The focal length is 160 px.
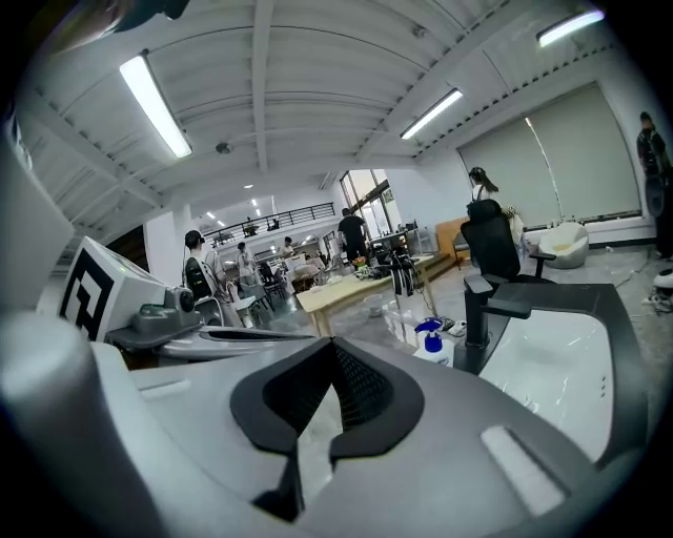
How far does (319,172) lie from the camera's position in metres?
2.810

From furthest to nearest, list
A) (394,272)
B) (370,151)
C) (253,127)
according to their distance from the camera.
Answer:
(370,151) → (253,127) → (394,272)

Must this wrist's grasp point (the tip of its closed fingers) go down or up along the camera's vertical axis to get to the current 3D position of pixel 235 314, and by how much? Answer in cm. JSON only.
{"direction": "down", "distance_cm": 53.4}

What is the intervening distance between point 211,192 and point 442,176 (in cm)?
500.5

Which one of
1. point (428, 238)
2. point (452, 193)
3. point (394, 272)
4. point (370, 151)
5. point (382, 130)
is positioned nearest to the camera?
point (394, 272)

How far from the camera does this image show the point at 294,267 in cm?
341.2

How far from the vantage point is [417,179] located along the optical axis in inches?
152.70

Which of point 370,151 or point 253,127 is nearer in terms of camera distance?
point 253,127

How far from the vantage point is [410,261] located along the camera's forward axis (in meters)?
1.385

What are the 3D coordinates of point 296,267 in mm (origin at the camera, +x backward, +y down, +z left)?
(-3371, 54, 867)

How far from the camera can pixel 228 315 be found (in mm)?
1561

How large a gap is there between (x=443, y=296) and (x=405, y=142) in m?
3.286

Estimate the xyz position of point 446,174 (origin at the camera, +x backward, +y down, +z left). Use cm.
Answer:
(-313.6, -221.6, -271.1)

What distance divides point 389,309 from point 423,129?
3562 millimetres

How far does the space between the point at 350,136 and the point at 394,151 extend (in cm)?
153.4

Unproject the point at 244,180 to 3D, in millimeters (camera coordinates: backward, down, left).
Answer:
(-2341, -1471, 1587)

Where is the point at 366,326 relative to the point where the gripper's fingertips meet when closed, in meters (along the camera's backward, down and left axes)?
(-1.991, 0.799, -0.427)

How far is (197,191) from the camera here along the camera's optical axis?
204.5cm

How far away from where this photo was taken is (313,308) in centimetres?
114.7

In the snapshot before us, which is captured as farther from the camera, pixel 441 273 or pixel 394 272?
pixel 441 273

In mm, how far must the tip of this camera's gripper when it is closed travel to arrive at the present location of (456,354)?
410

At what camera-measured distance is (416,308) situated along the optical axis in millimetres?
2080

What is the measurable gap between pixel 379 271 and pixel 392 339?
80.8 centimetres

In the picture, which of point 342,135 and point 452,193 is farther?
point 452,193

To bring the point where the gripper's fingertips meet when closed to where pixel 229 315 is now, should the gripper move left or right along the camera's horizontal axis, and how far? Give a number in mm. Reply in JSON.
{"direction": "left", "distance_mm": 1208}

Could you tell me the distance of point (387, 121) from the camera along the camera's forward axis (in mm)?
1998

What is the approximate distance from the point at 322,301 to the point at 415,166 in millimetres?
4511
